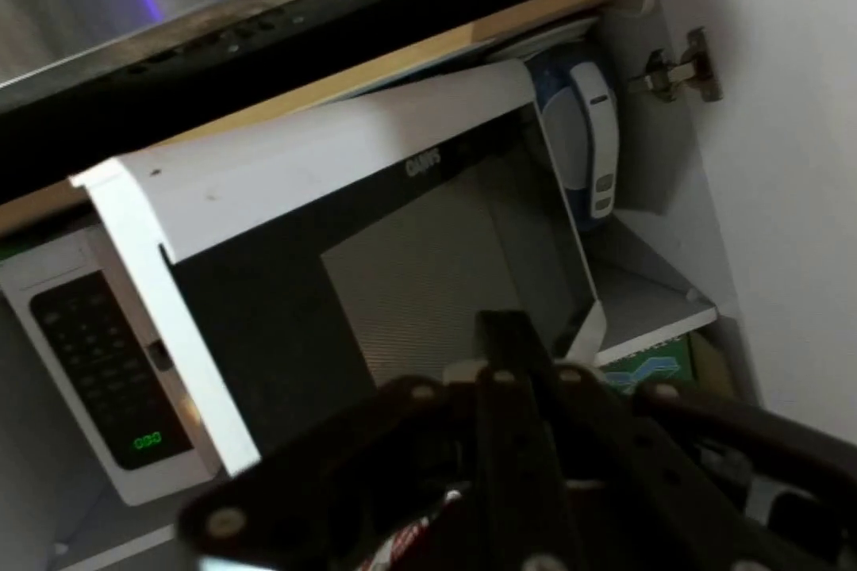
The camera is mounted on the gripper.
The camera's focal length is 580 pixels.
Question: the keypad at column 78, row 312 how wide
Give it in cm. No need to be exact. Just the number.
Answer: 8

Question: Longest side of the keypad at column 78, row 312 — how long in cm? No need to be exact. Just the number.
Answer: 19

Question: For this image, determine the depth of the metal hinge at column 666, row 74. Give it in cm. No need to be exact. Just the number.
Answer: 54

